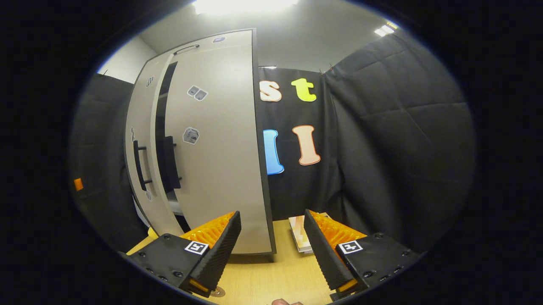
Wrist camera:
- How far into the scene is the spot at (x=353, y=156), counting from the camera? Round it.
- The spot at (x=353, y=156) sits about 79 cm away.
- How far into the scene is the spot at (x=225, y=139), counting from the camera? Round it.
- The spot at (x=225, y=139) sits about 29 cm away.
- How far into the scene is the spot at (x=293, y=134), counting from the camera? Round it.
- The spot at (x=293, y=134) sits about 92 cm away.
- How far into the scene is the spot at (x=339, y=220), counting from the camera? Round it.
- The spot at (x=339, y=220) sits about 89 cm away.
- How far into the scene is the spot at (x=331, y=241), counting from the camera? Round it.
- The spot at (x=331, y=241) sits about 8 cm away.
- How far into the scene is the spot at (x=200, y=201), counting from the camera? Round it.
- The spot at (x=200, y=201) sits about 29 cm away.
